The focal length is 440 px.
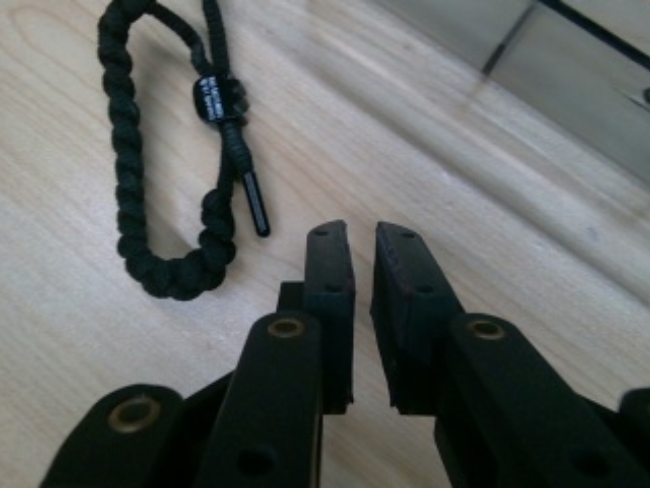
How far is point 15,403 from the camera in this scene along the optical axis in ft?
0.420

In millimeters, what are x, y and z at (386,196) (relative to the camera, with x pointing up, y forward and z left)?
(13, 123, -17)

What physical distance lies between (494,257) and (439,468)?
0.192 ft

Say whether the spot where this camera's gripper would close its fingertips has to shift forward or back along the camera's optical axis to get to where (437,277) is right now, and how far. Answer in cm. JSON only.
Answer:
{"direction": "back", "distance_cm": 3.3}

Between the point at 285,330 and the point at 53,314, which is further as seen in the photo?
the point at 53,314

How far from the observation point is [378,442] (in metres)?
0.119

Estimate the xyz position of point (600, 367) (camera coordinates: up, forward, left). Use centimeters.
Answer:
(-3.2, 11.5, -7.2)

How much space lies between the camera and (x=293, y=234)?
12.4 centimetres

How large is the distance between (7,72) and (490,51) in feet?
0.474

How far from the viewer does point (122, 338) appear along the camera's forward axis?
127mm

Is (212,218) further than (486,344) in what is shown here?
Yes

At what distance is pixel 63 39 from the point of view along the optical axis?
134 millimetres

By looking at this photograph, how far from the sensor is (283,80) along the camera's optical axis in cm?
12.7

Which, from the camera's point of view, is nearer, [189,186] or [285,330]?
[285,330]

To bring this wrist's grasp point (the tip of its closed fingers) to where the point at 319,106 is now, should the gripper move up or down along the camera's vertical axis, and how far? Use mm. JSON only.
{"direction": "up", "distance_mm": 45}

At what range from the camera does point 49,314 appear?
129 millimetres

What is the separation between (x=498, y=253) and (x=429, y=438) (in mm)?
53

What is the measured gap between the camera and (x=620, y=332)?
115 mm

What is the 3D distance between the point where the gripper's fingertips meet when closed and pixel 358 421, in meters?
0.042

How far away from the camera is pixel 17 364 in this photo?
5.07 inches

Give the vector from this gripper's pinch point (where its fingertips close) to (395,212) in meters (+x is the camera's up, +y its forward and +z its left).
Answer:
(0.015, 0.010, -0.011)

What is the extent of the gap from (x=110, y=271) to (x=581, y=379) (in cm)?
13.3

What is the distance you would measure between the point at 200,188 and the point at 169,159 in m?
0.013

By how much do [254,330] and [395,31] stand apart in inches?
3.82

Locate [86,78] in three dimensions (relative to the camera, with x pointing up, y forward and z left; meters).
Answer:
(0.050, 0.132, 0.072)
